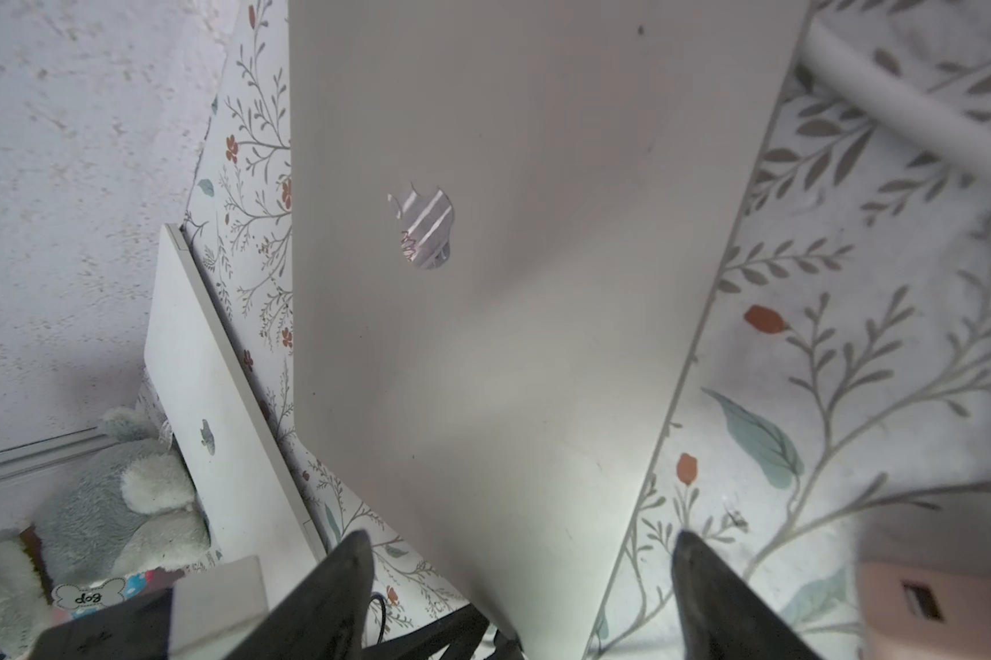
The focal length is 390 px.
**hand lined up w/ the grey laptop at (543, 357) to within 1 centimetre? True or false?**
false

**How far ahead of the fingertips is the grey laptop at (543, 357), measured along the gripper's pointing direction? In centimeters, please. Just the number.**
5.2

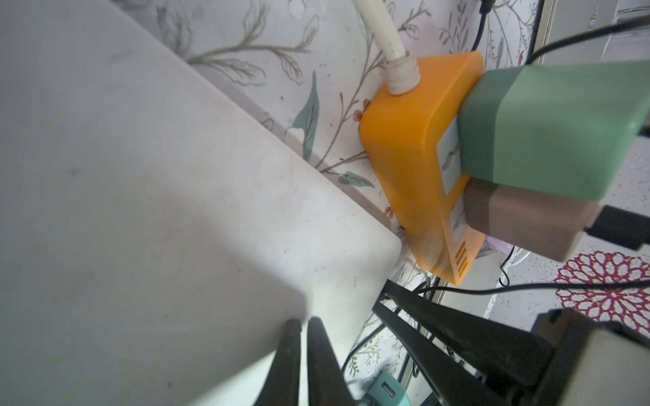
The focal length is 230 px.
**hand lined up w/ the orange power strip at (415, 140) to within 3.5 centimetres? True or false?**
false

**How far ahead of the fingertips is the brown block at (521, 218), measured along the gripper's pointing direction? In centimeters, please. Just the number.**
3.2

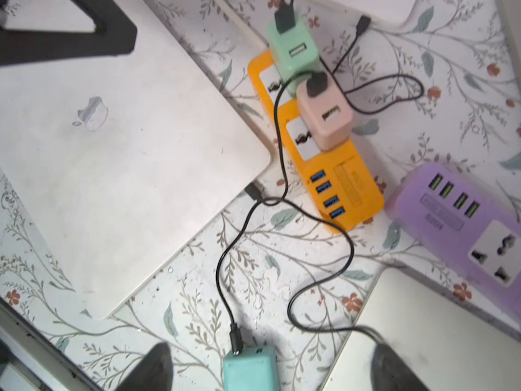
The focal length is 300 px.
**How far ahead of the fingertips is the teal laptop charger at (251, 387), measured along the gripper's pointing direction? In centimeters, please. Just the number.**
8.2

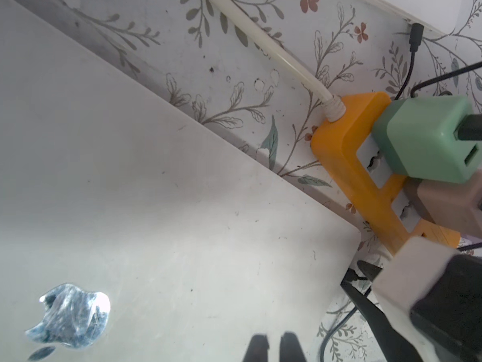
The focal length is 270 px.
**How far ahead of the fingertips is the green adapter at (426, 139), measured along the gripper's pointing direction? In centimeters, please. Just the number.**
7.1

